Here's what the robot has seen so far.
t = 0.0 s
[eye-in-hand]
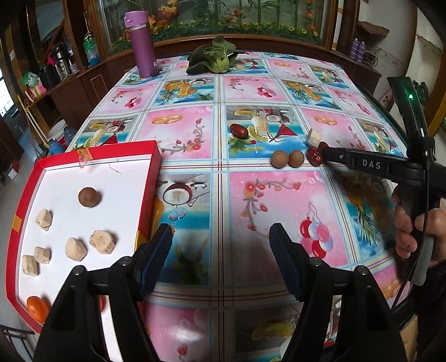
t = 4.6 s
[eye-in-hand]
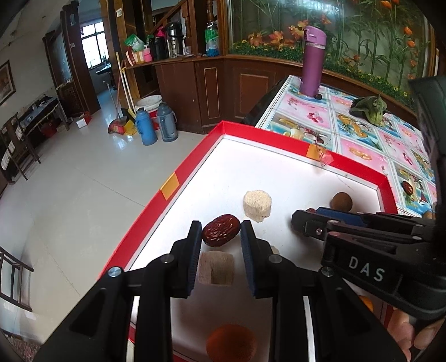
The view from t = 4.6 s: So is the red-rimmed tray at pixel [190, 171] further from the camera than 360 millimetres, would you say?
No.
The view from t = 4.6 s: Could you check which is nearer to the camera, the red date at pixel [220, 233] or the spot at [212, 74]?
red date at pixel [220, 233]
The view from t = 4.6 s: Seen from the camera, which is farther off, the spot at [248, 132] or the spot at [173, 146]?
spot at [173, 146]
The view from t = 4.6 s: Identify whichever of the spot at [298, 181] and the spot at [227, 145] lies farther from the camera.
spot at [227, 145]
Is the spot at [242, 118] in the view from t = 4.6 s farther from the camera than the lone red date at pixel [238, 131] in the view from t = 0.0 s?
Yes.
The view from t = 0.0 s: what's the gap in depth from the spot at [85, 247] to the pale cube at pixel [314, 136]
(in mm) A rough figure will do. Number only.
79
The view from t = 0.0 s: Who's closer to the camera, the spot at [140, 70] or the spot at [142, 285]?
spot at [142, 285]
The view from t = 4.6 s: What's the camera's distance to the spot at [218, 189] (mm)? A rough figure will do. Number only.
188
